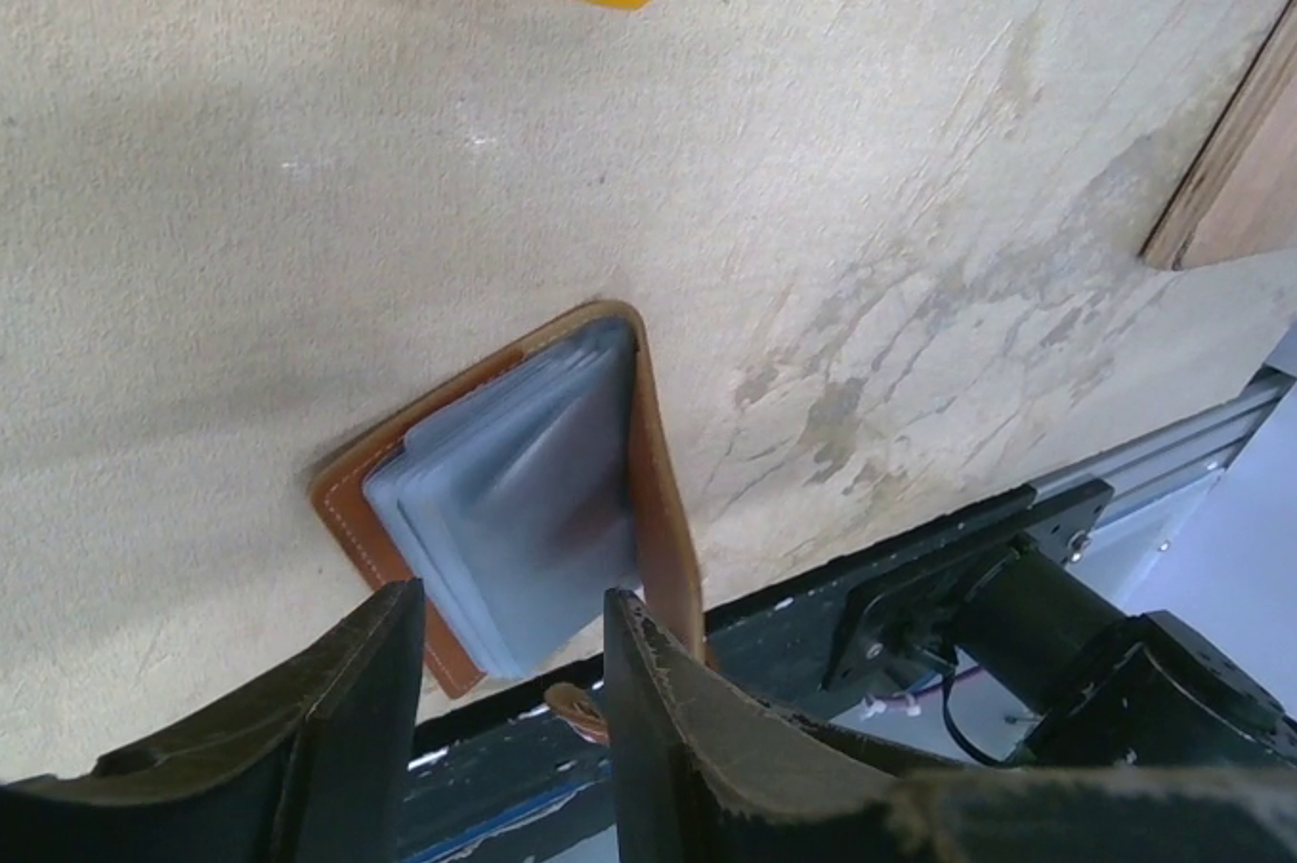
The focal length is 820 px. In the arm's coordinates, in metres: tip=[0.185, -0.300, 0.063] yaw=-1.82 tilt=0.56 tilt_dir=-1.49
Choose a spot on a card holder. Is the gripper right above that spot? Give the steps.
Card holder: at (663, 545)
Where the gripper would land: (410, 464)
Error right in the picture ≈ 0.059 m
Error up in the picture ≈ -0.039 m
Picture right, in the arm's axes = (cos(yaw), sin(yaw)) = (cos(-1.82), sin(-1.82)) = (-0.247, -0.969)
Picture up, in the arm's axes = (-sin(yaw), cos(yaw)) = (0.969, -0.247)
Move = error right × picture right + error up × picture up = 0.059 × (-0.247, -0.969) + (-0.039) × (0.969, -0.247) = (-0.052, -0.048) m
Target = tip + move = (0.185, -0.300) + (-0.052, -0.048) = (0.133, -0.348) m
Length of the move = √((-0.052)² + (-0.048)²) = 0.071 m
Lined up (within 0.02 m)? 0.071 ≥ 0.02, so no
